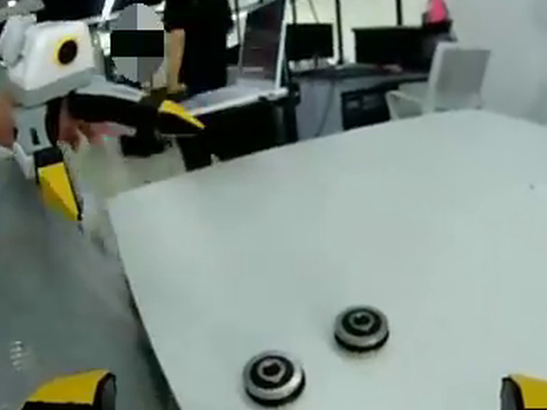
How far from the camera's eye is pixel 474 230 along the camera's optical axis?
14.11 inches

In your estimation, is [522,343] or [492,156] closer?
[522,343]

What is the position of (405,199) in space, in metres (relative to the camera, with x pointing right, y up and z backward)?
(0.172, 0.007, -0.441)

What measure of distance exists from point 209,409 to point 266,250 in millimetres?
192

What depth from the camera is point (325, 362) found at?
24.0 cm

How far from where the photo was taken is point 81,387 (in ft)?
0.267

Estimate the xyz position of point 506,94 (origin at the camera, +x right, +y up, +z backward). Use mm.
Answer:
(1433, 700, -1784)

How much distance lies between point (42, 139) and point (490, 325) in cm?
39.6

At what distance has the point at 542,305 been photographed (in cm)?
24.0

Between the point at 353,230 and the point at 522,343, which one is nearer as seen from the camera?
the point at 522,343

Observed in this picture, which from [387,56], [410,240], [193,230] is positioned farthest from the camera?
[387,56]

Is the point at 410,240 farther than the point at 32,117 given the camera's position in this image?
Yes

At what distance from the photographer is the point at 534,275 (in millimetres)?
276

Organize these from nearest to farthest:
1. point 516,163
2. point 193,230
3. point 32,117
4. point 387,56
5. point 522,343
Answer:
point 522,343 → point 32,117 → point 193,230 → point 516,163 → point 387,56

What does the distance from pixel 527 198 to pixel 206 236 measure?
436mm

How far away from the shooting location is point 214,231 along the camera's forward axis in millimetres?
423

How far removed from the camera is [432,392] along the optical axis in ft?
0.654

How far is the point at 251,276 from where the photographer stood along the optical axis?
0.340m

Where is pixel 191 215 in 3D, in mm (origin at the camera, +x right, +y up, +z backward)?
(-110, -13, -467)

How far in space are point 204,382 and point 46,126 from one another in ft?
0.772

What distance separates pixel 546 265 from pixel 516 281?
5.3cm

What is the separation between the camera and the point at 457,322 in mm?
250

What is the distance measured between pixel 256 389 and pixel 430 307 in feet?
0.525
